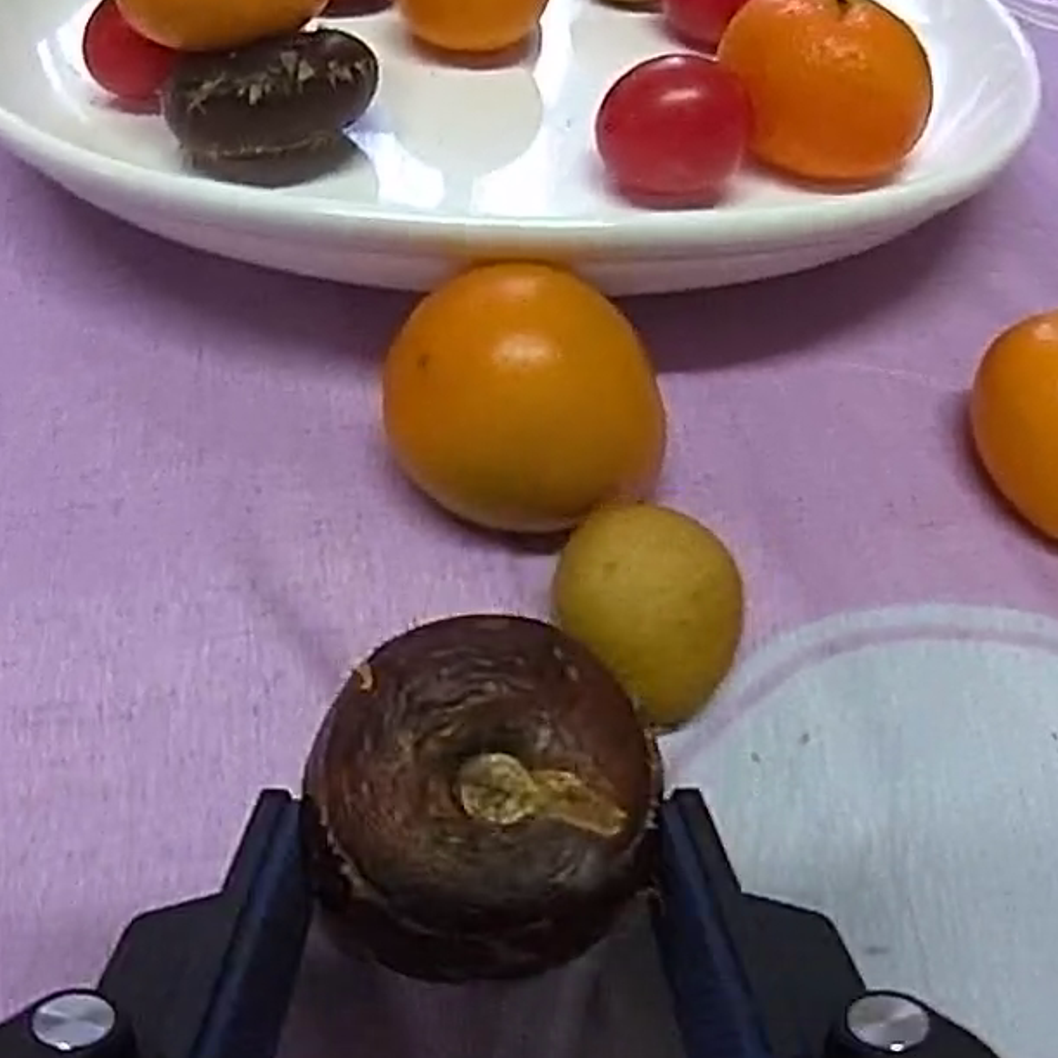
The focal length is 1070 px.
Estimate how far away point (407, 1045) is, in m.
0.115
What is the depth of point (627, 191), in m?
0.200
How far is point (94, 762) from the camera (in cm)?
13.4
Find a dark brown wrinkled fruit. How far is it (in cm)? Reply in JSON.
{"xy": [482, 814], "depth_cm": 10.8}
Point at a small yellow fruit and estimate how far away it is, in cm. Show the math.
Location: (646, 613)
Endpoints: (584, 519), (723, 679)
Size in the image = sqrt((723 - 584)^2 + (679 - 519)^2) = 212 px
Physical size ≈ 2.7 cm
Distance from the camera = focal length * physical size / size in the image = 1070 * 2.7 / 212 = 13.6 cm
